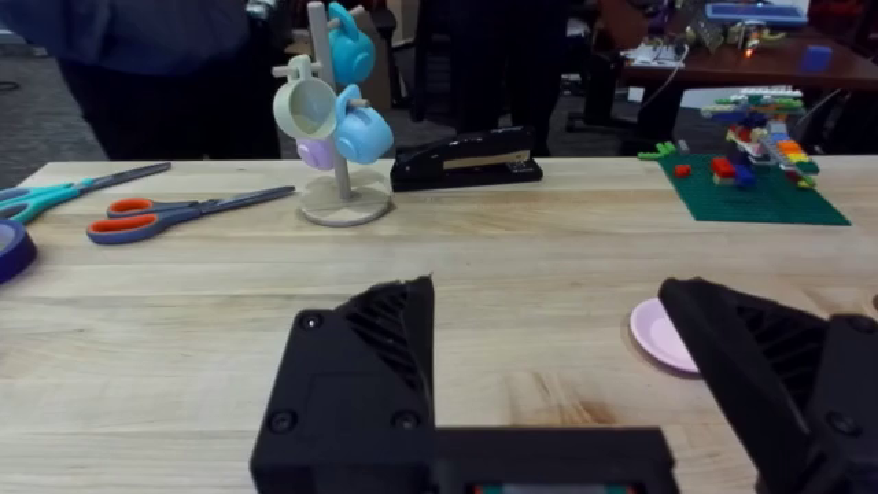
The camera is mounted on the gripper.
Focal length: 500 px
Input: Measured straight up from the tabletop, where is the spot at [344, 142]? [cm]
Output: 9.4cm
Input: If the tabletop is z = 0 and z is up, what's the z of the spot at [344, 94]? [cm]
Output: 13.3cm
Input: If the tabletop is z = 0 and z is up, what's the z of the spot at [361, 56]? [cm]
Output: 15.7cm
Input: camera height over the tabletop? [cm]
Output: 29.4cm
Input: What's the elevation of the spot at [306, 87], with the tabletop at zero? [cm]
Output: 14.3cm
